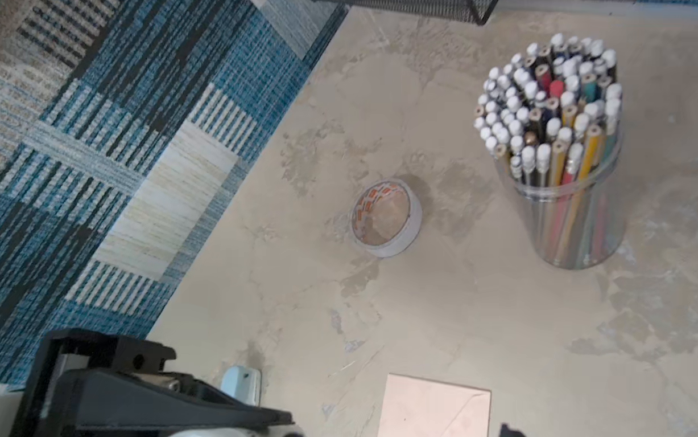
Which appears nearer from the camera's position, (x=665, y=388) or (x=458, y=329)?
(x=665, y=388)

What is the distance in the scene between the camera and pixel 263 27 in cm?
70.6

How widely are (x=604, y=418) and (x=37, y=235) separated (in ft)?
2.403

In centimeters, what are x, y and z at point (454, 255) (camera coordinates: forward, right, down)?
(40.9, 11.8, 3.9)

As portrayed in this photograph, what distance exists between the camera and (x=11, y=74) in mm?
542

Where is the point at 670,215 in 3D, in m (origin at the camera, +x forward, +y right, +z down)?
(0.302, 0.284, -0.003)

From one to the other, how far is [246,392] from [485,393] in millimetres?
287

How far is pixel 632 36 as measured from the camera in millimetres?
386

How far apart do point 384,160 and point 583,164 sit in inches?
13.02

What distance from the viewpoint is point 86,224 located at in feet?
2.108

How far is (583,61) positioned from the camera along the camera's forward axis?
0.208 m

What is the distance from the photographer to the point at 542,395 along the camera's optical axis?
308 millimetres

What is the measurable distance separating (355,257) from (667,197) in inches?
13.18

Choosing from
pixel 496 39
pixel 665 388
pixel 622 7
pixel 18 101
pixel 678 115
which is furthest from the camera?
pixel 18 101

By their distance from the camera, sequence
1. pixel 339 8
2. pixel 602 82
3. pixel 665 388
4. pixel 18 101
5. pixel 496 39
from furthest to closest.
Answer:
pixel 339 8 → pixel 18 101 → pixel 496 39 → pixel 665 388 → pixel 602 82

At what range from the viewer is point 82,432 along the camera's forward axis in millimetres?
165

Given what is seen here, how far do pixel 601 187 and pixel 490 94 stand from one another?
9.3 centimetres

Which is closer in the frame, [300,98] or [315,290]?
[315,290]

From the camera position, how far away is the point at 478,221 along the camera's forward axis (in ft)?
1.339

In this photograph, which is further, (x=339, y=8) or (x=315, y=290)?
(x=339, y=8)

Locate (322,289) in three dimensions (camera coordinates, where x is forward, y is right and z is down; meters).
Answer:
(0.498, -0.030, 0.087)

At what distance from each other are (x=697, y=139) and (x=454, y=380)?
30.7 cm

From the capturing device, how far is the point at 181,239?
0.739 m
